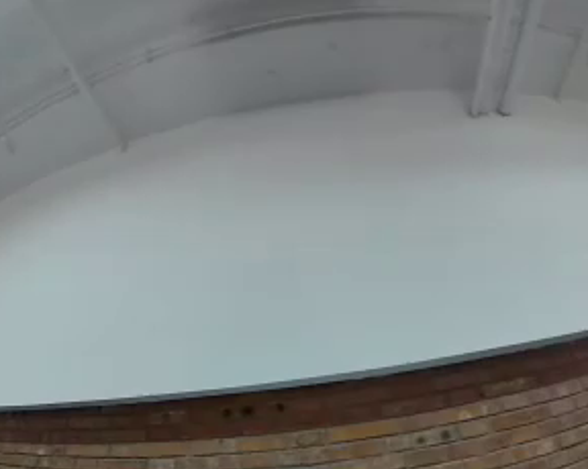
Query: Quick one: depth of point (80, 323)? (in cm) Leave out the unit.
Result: 114.7
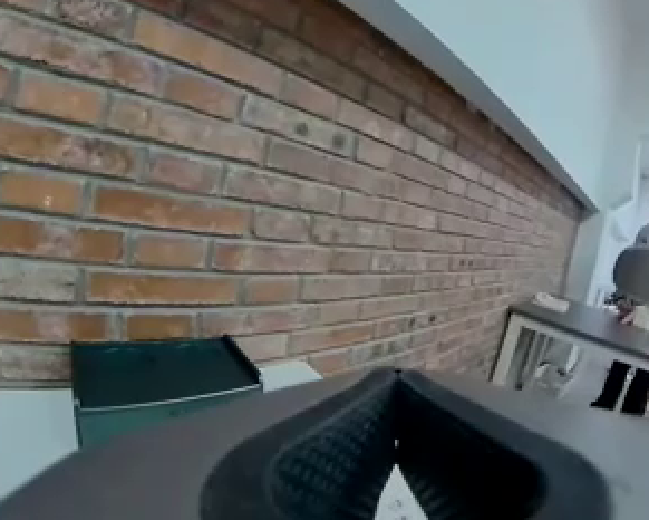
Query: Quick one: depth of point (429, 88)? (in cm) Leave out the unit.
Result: 72.7
